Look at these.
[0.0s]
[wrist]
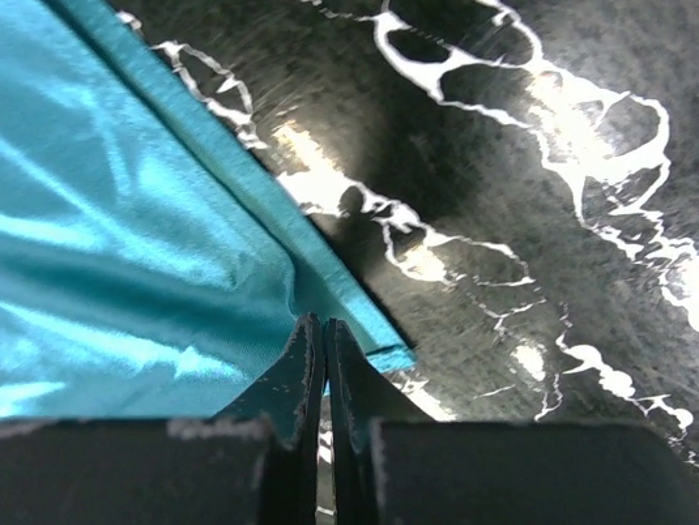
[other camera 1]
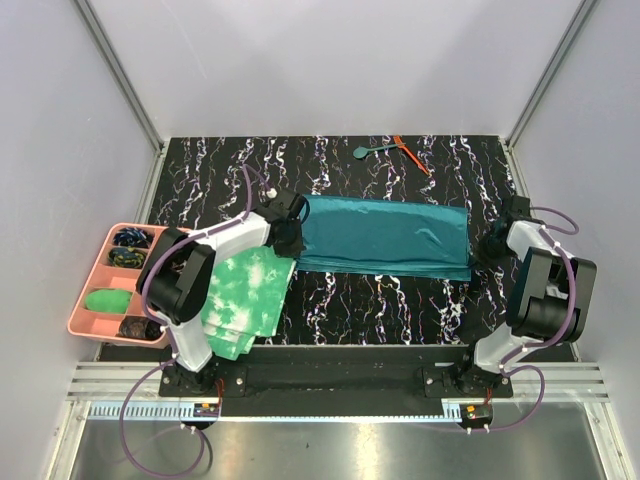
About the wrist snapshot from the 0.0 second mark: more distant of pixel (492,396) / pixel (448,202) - pixel (492,396)
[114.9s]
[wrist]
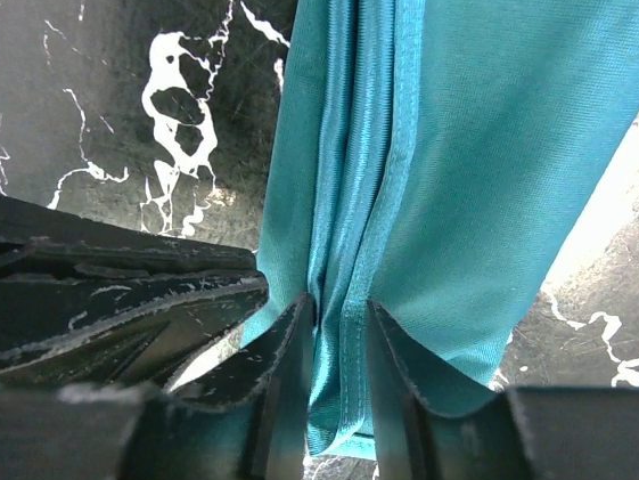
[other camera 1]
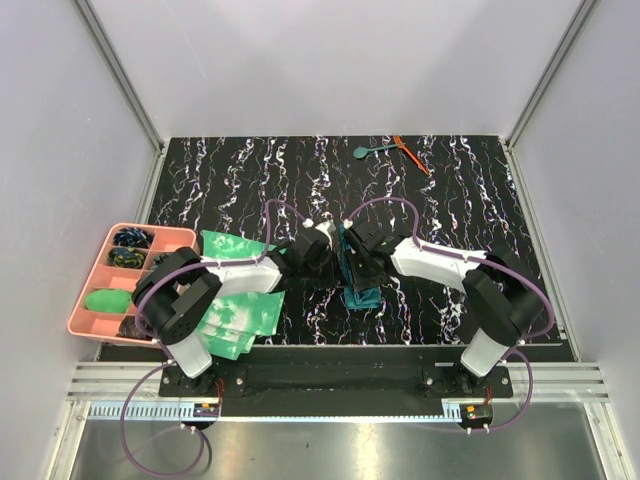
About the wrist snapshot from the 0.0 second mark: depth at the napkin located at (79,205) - 15.2 cm
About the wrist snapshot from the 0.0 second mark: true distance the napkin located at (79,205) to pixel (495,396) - 14.9 cm
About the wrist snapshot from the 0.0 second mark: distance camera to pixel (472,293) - 15.2 cm
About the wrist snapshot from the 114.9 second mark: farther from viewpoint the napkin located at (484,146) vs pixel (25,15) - pixel (25,15)
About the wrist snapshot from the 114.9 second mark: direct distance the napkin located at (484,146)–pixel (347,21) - 4.7 cm
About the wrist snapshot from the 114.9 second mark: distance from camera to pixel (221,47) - 13.2 cm
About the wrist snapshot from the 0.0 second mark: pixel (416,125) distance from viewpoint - 12.5 cm
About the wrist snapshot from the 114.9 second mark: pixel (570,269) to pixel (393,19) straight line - 9.6 cm
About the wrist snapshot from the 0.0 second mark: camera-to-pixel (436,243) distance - 14.4 cm
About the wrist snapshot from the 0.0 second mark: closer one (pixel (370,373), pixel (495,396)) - pixel (370,373)
